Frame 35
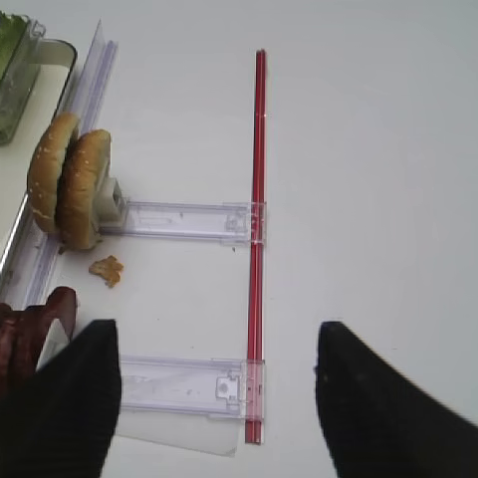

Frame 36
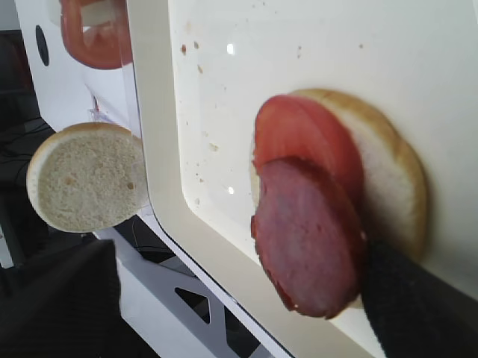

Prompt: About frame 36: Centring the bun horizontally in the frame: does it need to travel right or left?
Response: left

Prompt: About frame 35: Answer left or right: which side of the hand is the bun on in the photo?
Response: left

